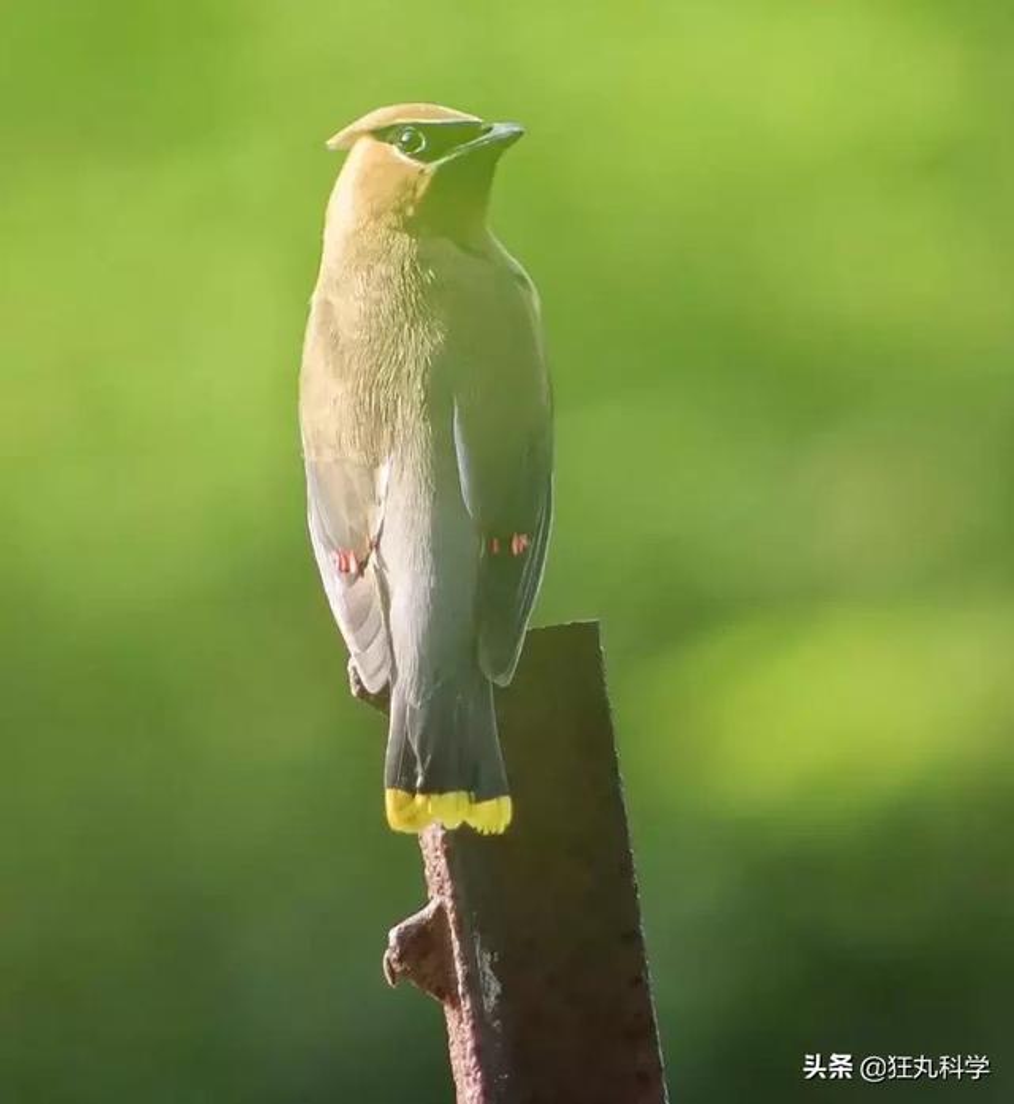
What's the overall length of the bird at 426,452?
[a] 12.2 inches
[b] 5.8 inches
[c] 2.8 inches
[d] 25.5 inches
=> [b] 5.8 inches
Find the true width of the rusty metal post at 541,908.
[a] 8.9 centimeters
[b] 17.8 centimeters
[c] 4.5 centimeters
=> [c] 4.5 centimeters
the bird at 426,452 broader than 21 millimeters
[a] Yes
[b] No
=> [a] Yes
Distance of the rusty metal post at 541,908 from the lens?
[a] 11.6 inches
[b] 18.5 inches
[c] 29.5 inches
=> [b] 18.5 inches
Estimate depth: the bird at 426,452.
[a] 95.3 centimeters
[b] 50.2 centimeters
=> [b] 50.2 centimeters
